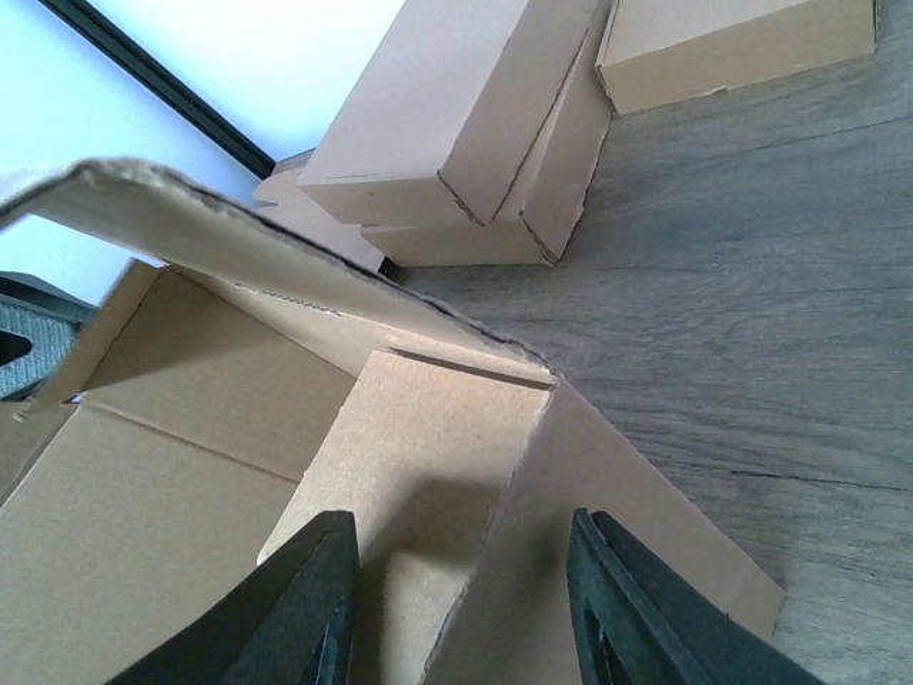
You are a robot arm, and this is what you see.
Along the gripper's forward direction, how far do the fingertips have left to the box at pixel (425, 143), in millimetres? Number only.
353

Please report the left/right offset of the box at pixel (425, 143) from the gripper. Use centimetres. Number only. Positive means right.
-2.7

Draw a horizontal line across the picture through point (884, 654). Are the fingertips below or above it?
above

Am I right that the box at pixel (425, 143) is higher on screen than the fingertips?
yes

